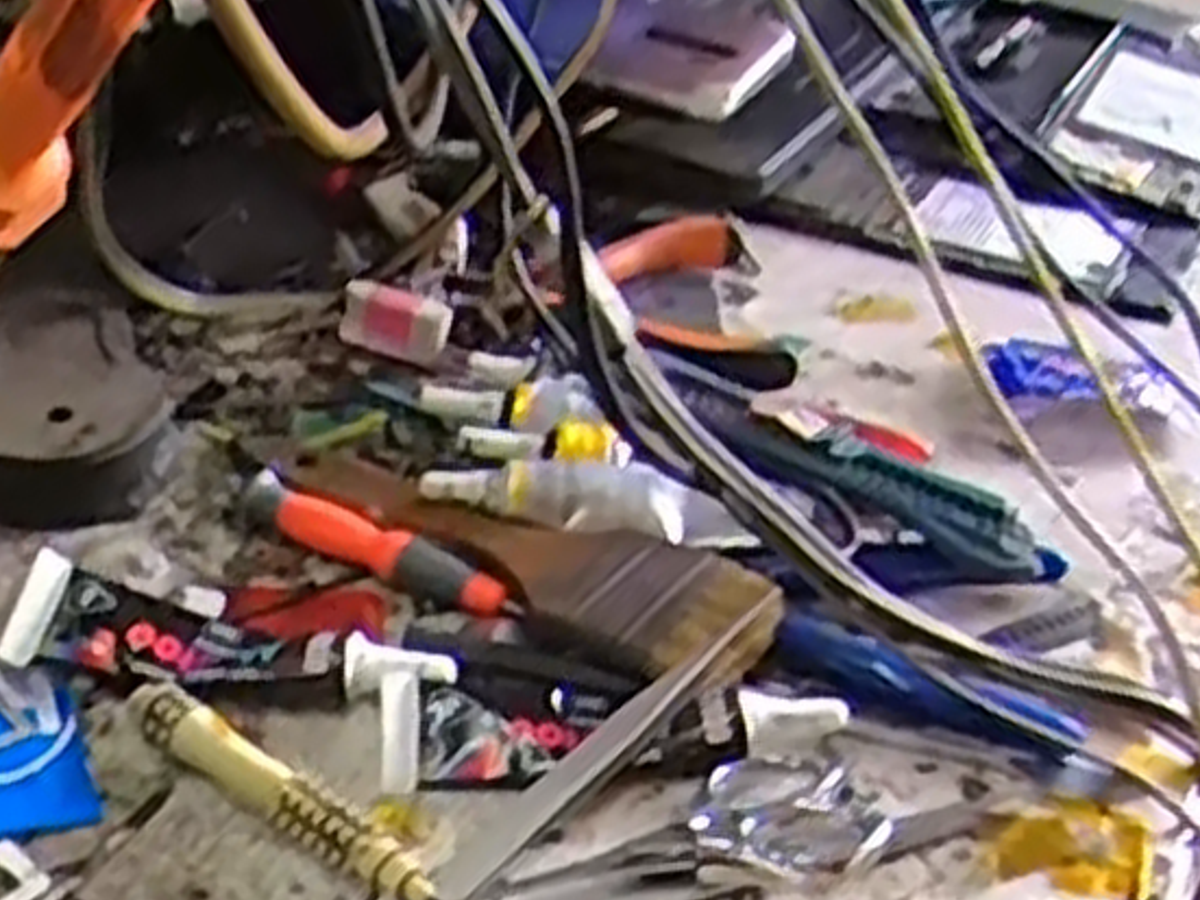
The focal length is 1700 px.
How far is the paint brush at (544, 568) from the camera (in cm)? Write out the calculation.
Opposite edges: (290, 481), (782, 618)
Real span parallel to the image plane ~ 13.8 cm
Apparent span = sqrt((782 - 290)**2 + (618 - 481)**2) = 511 px
Depth = focal length * real span / apparent span = 1700 * 13.8 / 511 = 45.9 cm
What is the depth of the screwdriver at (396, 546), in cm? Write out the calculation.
Opposite edges: (243, 488), (516, 611)
Real span parallel to the image plane ~ 8.1 cm
Apparent span = sqrt((516 - 243)**2 + (611 - 488)**2) = 299 px
Depth = focal length * real span / apparent span = 1700 * 8.1 / 299 = 46.1 cm
